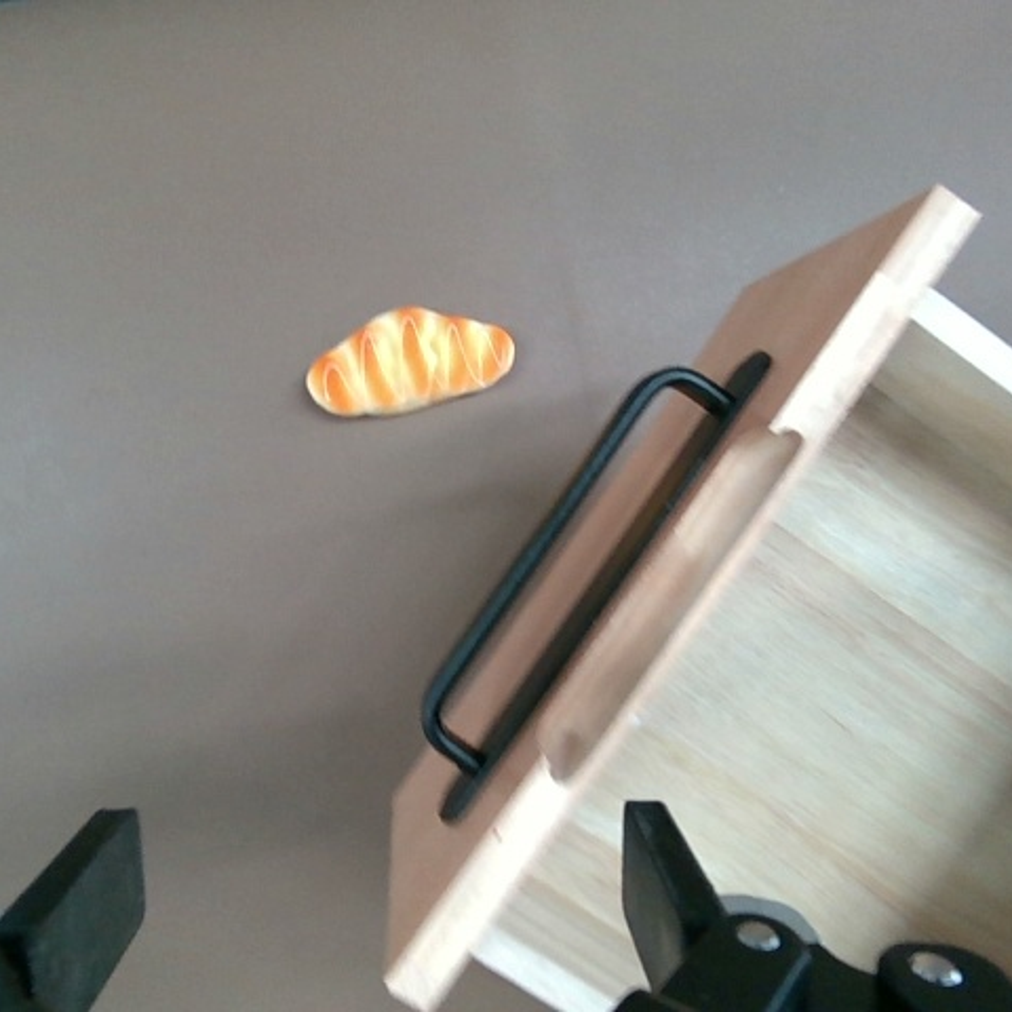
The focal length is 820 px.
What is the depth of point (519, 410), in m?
0.548
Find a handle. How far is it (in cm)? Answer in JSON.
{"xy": [715, 399], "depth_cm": 28.7}
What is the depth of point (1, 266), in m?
0.528
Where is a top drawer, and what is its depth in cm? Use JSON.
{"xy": [846, 665], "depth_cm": 35.7}
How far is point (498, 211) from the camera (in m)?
0.541
